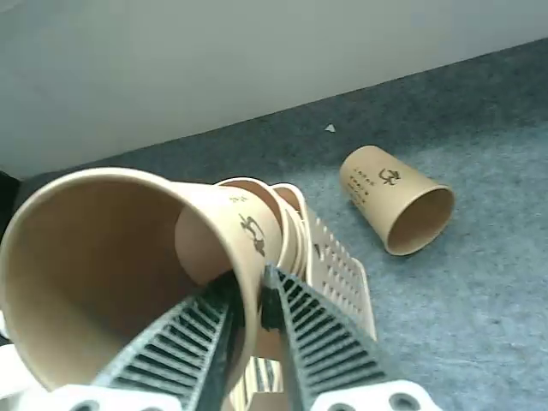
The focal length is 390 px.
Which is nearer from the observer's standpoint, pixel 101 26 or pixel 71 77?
pixel 101 26

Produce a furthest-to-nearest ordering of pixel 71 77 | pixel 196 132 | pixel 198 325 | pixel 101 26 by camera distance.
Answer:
pixel 196 132 → pixel 71 77 → pixel 101 26 → pixel 198 325

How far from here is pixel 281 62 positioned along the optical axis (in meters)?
0.420

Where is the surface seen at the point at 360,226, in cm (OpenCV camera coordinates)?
(7.7, 2.0, 38.7)

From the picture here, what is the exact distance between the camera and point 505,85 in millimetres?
381

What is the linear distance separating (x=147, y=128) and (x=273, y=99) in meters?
0.185

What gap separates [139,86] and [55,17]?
0.360ft

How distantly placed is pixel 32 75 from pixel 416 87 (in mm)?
435

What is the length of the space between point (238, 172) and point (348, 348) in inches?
16.16

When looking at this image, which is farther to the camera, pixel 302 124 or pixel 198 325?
pixel 302 124

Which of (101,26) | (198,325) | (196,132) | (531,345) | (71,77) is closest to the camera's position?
(198,325)

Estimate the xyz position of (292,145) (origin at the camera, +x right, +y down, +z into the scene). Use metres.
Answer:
(0.011, -0.074, 0.469)

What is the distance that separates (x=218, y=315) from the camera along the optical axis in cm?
10.3

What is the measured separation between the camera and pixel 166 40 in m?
0.396

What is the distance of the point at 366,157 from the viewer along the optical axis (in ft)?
1.170

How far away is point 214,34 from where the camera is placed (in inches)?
15.30

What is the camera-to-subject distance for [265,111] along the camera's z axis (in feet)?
1.618

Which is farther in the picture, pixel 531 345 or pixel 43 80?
pixel 43 80

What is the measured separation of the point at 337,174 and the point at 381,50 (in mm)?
135

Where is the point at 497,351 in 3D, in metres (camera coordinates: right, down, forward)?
(0.161, 0.109, 0.292)

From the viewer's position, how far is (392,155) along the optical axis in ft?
1.324

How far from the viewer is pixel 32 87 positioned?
463mm

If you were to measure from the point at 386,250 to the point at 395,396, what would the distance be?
0.985 ft
